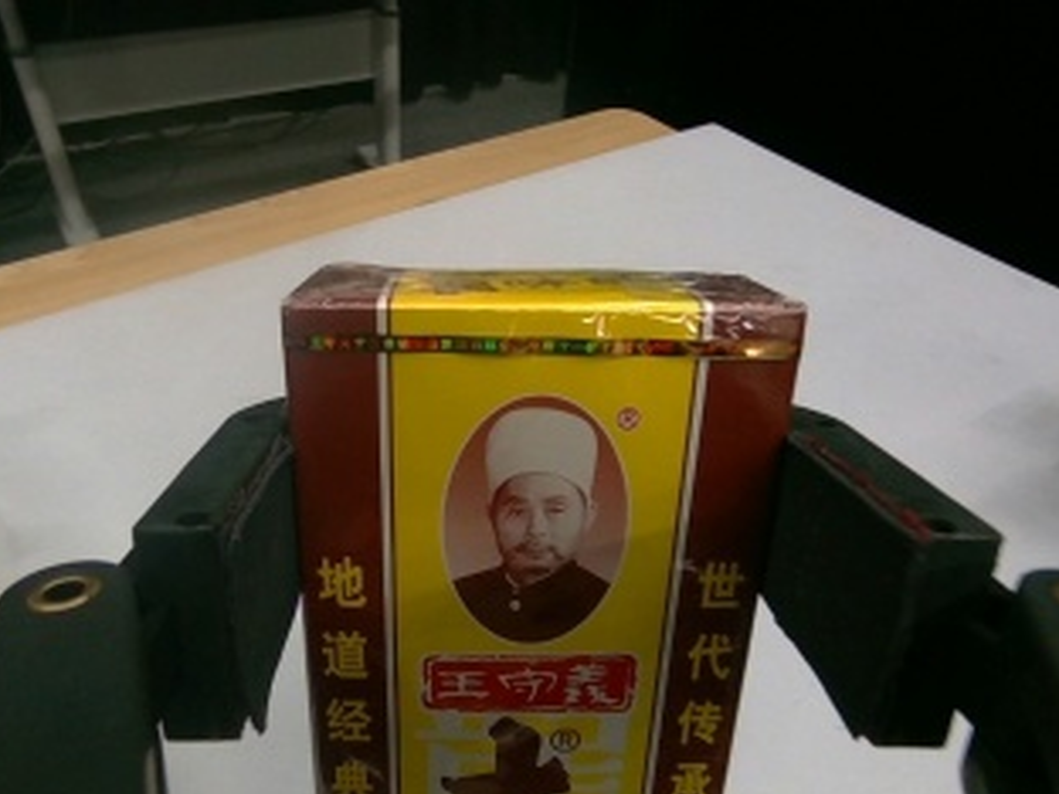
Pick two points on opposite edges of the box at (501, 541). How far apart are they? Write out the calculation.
Physical size: about 5.4 cm
Opposite edges: (302, 537), (760, 547)
Apparent size = sqrt((760 - 302)^2 + (547 - 537)^2) = 458 px
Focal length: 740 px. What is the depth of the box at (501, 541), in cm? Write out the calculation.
Distance from the camera = focal length * physical size / apparent size = 740 * 5.4 / 458 = 8.7 cm
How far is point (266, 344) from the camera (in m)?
0.36
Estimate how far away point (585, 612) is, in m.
0.09
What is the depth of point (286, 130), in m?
1.94
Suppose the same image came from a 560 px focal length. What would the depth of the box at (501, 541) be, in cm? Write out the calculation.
Distance from the camera = focal length * physical size / apparent size = 560 * 5.4 / 458 = 6.6 cm
